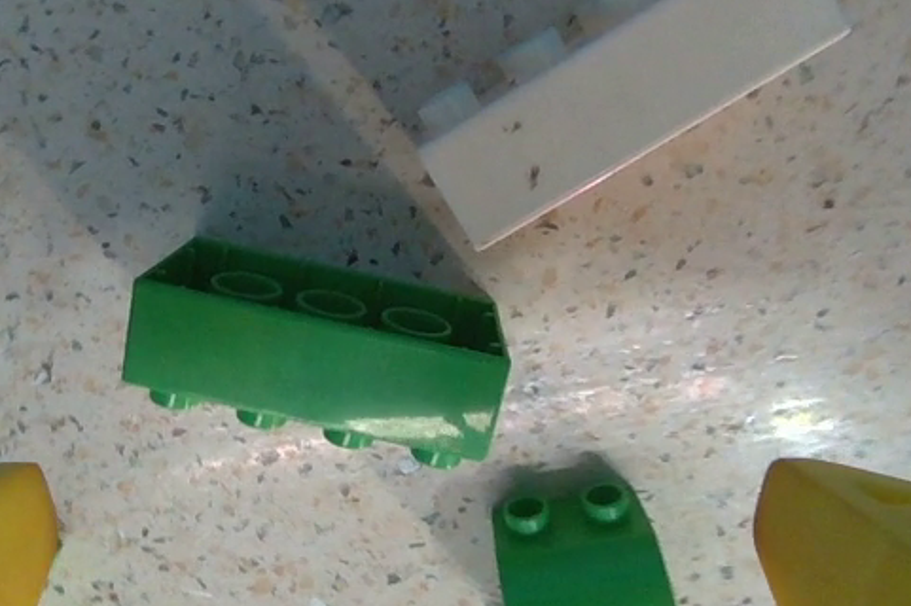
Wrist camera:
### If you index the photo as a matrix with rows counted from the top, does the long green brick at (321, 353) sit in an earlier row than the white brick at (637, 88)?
no

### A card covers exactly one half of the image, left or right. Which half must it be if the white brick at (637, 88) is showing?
left

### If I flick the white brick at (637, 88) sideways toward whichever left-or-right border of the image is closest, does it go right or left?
right

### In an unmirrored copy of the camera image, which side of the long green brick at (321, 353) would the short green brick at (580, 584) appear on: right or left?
right

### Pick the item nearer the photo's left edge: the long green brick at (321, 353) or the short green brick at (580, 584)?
the long green brick

